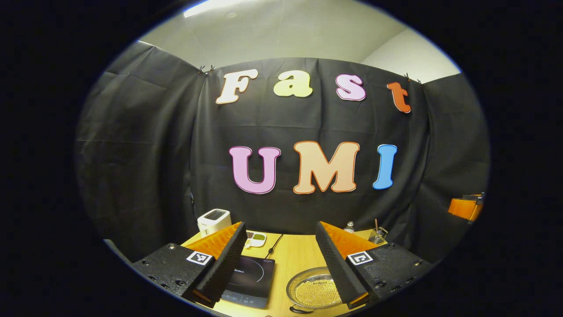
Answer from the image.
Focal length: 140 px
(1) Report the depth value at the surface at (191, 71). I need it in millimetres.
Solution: approximately 683 millimetres
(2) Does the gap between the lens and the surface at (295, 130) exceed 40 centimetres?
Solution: yep
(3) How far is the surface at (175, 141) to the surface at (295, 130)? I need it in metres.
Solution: approximately 0.750 metres
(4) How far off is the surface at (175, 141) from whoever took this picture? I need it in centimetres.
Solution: approximately 70.8 centimetres
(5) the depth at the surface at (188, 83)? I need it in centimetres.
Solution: approximately 69.5 centimetres
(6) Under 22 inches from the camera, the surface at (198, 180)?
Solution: nope
